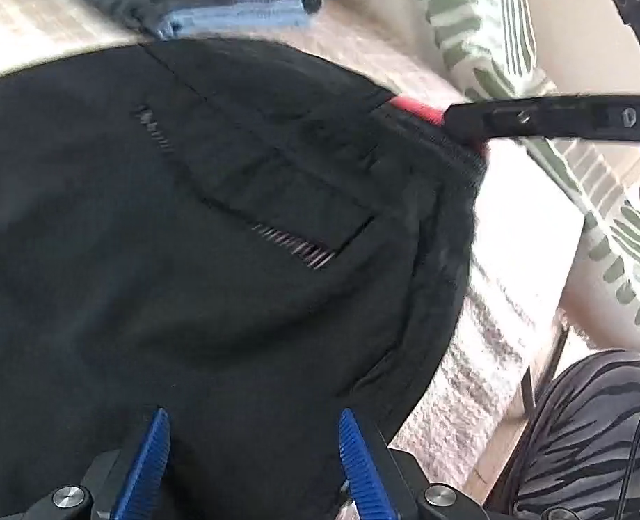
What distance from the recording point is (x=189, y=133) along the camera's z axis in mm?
186

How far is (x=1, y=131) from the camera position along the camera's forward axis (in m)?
0.138

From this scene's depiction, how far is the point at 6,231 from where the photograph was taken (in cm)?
12.3

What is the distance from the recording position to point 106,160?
0.158 meters

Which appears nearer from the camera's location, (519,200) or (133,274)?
(133,274)

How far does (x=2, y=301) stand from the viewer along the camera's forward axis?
0.363 ft

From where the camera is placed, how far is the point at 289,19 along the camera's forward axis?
1.310 ft

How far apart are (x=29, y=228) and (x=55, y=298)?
31mm

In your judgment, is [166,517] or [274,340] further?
[274,340]

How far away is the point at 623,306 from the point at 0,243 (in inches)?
27.28

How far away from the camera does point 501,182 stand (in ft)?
1.303

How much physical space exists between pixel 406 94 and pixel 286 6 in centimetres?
15.1

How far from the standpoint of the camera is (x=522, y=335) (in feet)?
0.846

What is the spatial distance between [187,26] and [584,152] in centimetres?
92.1

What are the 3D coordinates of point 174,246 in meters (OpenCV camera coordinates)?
(-0.054, -0.006, 0.154)

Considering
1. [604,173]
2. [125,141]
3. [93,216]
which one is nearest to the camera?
[93,216]

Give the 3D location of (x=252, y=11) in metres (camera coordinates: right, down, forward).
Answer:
(-0.054, -0.232, 0.347)

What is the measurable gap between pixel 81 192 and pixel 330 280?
0.105 metres

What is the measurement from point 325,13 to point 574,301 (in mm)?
537

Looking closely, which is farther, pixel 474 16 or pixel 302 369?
pixel 474 16

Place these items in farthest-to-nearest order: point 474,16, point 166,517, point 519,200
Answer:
point 474,16
point 519,200
point 166,517

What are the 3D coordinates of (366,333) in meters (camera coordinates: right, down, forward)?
(0.019, 0.028, 0.167)

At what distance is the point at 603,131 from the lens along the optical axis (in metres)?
0.124
